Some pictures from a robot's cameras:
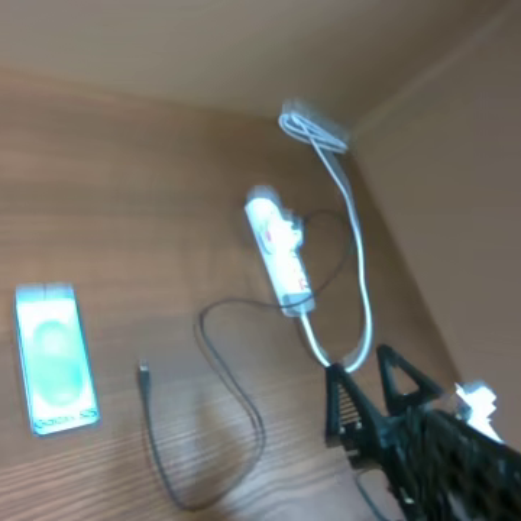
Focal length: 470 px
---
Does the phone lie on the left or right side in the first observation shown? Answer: left
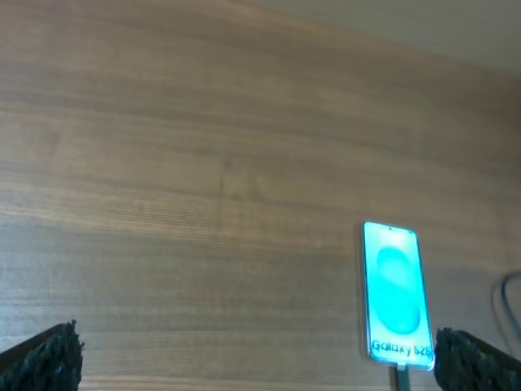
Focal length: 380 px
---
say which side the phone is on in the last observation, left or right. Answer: right
